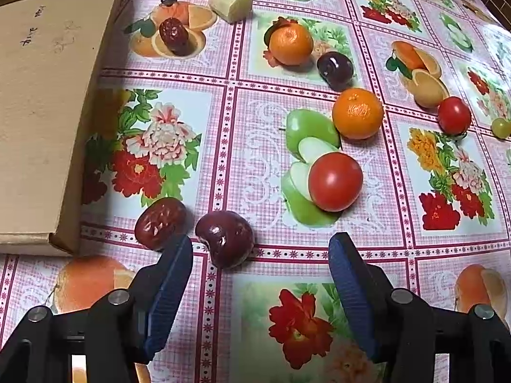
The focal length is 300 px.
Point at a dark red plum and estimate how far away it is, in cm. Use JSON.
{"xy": [224, 239], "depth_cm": 13.9}
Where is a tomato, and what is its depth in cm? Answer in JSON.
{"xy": [334, 181], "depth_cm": 15.8}
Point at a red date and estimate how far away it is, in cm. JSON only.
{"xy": [158, 229], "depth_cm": 14.1}
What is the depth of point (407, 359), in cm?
5.1
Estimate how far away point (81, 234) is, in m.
0.14
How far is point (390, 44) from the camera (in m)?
0.28
